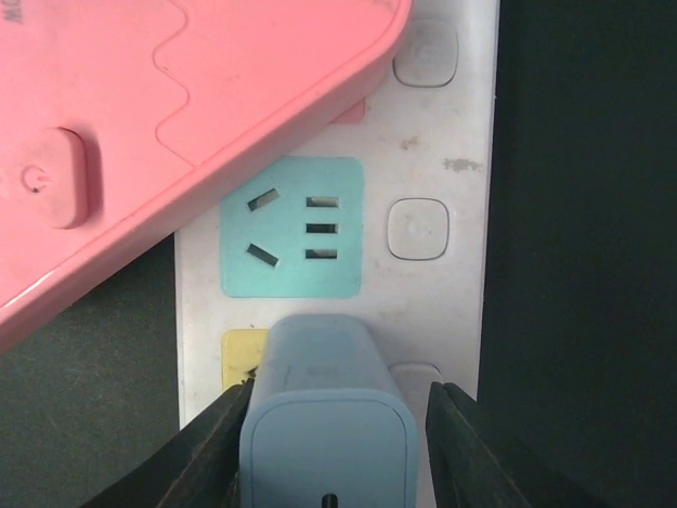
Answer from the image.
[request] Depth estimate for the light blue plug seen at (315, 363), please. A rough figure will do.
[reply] around 3 in
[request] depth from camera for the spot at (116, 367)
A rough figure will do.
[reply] around 5 in
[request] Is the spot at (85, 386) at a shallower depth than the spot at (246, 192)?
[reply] no
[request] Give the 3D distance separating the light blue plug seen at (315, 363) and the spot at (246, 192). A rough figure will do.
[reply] around 2 in
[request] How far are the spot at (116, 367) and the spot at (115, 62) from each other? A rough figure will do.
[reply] around 4 in
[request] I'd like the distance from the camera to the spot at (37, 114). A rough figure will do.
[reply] around 3 in
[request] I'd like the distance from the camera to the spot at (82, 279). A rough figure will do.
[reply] around 3 in
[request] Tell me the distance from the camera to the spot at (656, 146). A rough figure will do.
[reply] around 5 in
